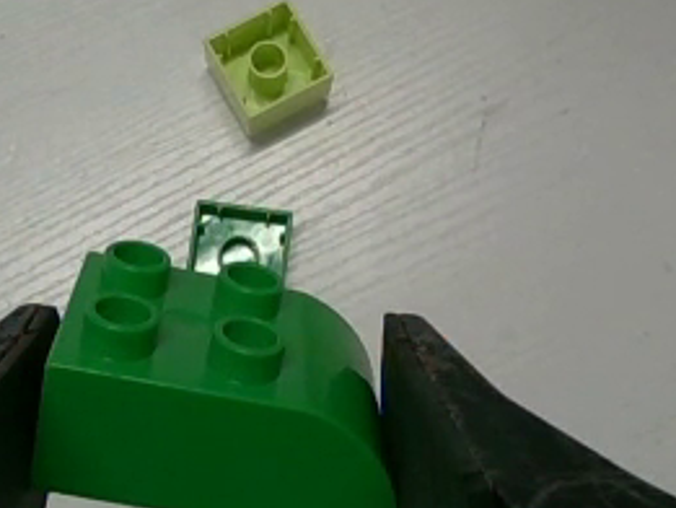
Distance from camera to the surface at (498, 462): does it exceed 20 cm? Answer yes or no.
No

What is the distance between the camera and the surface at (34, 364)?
13.3 cm

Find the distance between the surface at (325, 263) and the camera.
34.0 cm

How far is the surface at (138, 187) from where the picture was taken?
34.0 cm

